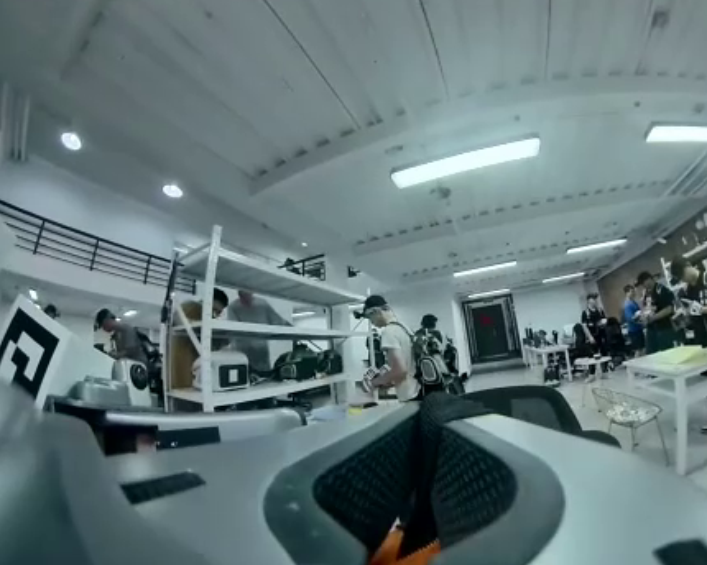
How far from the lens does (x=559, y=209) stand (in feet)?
8.410

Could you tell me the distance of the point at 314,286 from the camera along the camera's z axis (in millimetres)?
2480

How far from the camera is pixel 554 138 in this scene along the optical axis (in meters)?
1.643

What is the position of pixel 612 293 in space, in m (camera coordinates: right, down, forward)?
(5.101, 0.221, 3.245)

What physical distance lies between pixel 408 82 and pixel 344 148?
0.720 meters

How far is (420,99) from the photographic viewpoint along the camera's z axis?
5.126ft

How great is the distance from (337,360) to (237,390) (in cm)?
124.9

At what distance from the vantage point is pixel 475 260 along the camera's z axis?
432.8 cm

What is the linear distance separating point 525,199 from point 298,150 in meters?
2.826

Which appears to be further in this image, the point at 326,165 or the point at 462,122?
the point at 326,165

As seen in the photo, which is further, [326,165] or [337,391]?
[337,391]

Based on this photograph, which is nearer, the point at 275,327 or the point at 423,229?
the point at 275,327

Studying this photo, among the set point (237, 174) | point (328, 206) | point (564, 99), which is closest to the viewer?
point (564, 99)

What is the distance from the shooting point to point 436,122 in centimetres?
154.3

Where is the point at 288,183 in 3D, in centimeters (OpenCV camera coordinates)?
(-63.5, -92.4, 230.3)

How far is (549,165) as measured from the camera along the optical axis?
6.508ft

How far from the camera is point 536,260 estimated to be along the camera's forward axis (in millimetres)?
3860

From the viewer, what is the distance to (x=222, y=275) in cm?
197.4

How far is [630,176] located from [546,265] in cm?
242.1

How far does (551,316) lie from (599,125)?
4.138m

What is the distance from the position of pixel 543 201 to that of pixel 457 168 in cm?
198.2

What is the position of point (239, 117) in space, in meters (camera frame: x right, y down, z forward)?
(-0.971, -1.287, 1.779)

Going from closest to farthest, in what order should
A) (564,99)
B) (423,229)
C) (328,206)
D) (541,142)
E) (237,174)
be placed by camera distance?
1. (564,99)
2. (541,142)
3. (237,174)
4. (328,206)
5. (423,229)
